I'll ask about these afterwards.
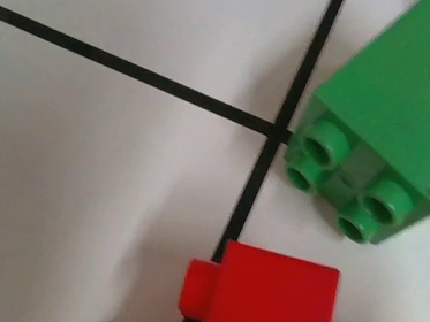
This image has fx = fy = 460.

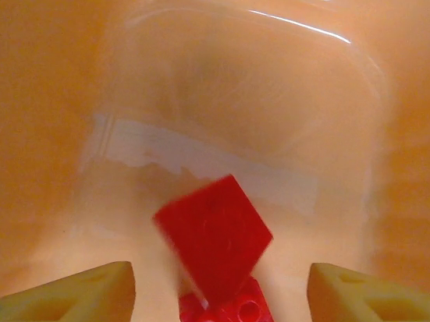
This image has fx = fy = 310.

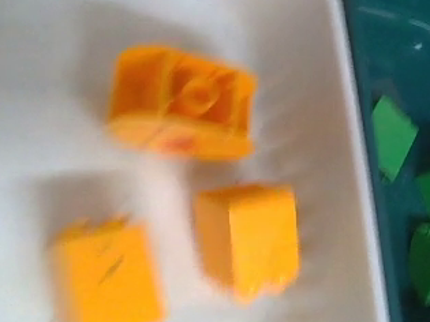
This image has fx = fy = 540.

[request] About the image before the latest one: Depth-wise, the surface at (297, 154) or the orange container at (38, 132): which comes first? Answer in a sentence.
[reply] I'd say the orange container at (38, 132).
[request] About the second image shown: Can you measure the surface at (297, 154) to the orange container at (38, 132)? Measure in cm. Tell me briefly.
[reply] ~10.6 cm
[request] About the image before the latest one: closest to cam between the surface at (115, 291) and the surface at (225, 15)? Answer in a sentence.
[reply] The surface at (115, 291) is nearer the lens.
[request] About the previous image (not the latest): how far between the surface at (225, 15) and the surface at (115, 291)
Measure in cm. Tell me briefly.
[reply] Around 12.4 cm, point to point.
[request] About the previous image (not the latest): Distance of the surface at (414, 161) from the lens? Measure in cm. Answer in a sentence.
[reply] I'd say 13.0 cm.
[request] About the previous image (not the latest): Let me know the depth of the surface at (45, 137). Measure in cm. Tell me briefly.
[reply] Approximately 11.1 cm.
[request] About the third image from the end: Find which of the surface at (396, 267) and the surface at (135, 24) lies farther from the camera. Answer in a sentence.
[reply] It would be the surface at (135, 24).
